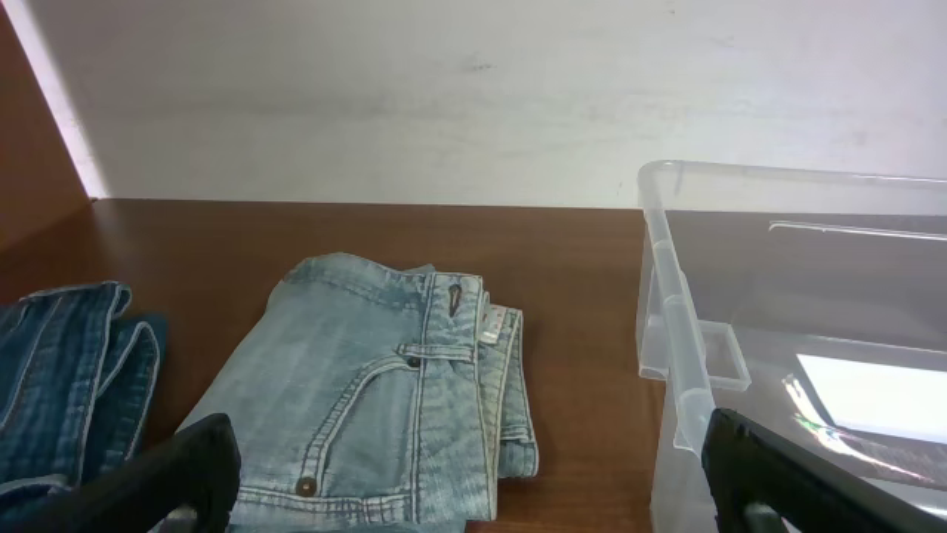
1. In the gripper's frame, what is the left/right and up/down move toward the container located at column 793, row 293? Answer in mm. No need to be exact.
255 mm to the right, 114 mm down
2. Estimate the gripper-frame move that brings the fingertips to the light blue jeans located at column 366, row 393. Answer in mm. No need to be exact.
67 mm to the left, 128 mm down, 162 mm forward
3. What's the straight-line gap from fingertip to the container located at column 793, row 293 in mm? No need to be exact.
385 mm
